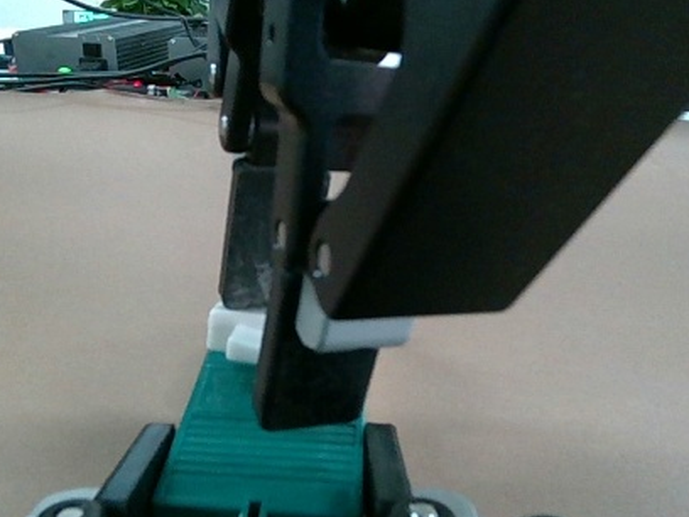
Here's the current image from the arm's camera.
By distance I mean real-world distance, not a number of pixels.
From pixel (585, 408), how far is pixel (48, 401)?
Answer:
~0.172m.
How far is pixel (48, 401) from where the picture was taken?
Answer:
~0.205m.
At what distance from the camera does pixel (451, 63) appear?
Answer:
~0.075m.
